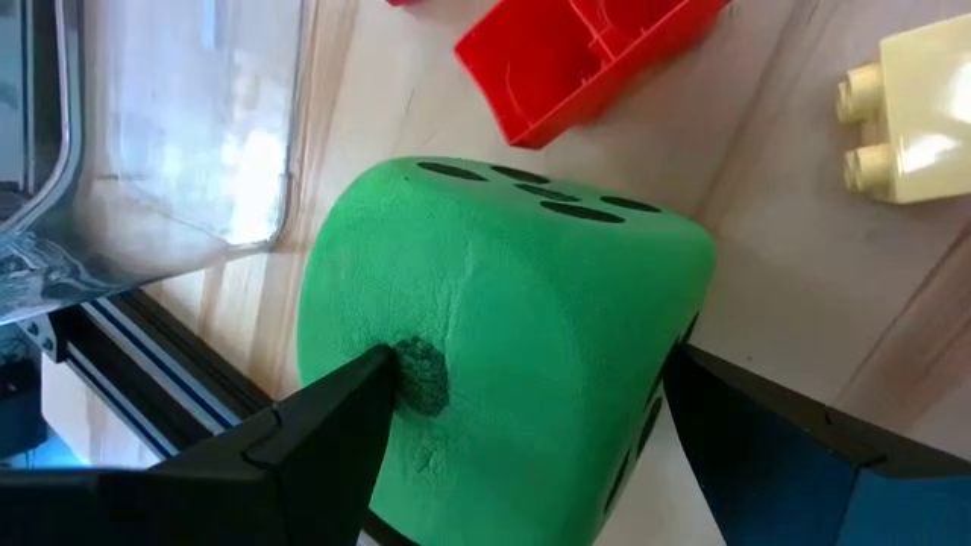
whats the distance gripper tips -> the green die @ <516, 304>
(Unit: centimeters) Close to 3.1 centimeters.
